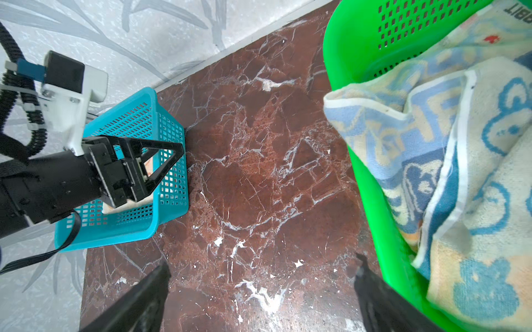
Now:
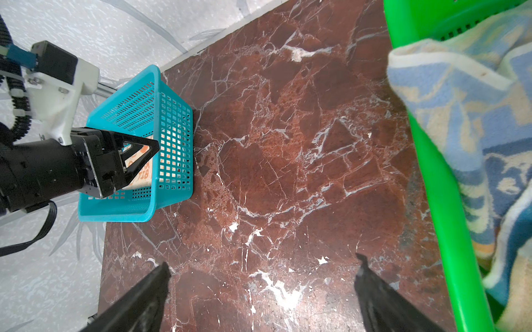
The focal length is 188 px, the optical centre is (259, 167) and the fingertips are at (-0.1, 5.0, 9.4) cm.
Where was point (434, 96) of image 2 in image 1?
[353, 127]
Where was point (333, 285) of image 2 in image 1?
[308, 285]
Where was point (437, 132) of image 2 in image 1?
[360, 152]
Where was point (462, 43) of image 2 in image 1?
[385, 81]
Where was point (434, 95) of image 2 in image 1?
[353, 127]
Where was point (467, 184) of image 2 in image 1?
[386, 188]
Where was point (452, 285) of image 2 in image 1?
[382, 265]
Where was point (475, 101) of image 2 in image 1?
[388, 128]
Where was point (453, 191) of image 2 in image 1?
[378, 194]
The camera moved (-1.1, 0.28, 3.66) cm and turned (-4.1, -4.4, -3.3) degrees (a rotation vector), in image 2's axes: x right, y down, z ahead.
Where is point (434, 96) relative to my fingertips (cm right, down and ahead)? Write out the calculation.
In image 1: (353, 127)
Lens distortion: small
Without the rotation = (353, 127) rotated by (4.1, 4.4, 3.3) degrees = (376, 117)
Shift in x = 376 - 434 = -58 px
Pixels from centre = 376 - 259 = 117 px
Depth = (focal length * move right - pixels from centre * move ahead) / shift = (188 * (-1.1) - 117 * 3.66) / (-58) = (-206.8 - 428.22) / (-58) = -635.02 / (-58) = 10.9 cm
Right of the camera ≈ 10.2 cm
Down from the camera ≈ -3.9 cm
Offset = (right, down, depth) - fingertips = (10.2, -3.9, 10.9) - (-0.1, 5.0, 9.4) = (10.3, -8.9, 1.5) cm
Would closing now pinch that exact spot? no
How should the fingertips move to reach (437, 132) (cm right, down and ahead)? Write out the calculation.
In image 1: (360, 152)
Lens distortion: small
Without the rotation = (360, 152) rotated by (4.1, 4.4, 3.3) degrees = (381, 144)
Shift in x = 381 - 437 = -56 px
Pixels from centre = 381 - 259 = 122 px
Depth = (focal length * move right - pixels from centre * move ahead) / shift = (188 * (-1.1) - 122 * 3.66) / (-56) = (-206.8 - 446.52) / (-56) = -653.32 / (-56) = 11.7 cm
Right of the camera = (x - centre x) * depth / focal length = (437 - 259) * 11.7 / 188 = 11.1 cm
Down from the camera = (y - centre y) * depth / focal length = (132 - 167) * 11.7 / 188 = -2.2 cm
Offset = (right, down, depth) - fingertips = (11.1, -2.2, 11.7) - (-0.1, 5.0, 9.4) = (11.2, -7.2, 2.3) cm
Would closing now pinch that exact spot? no
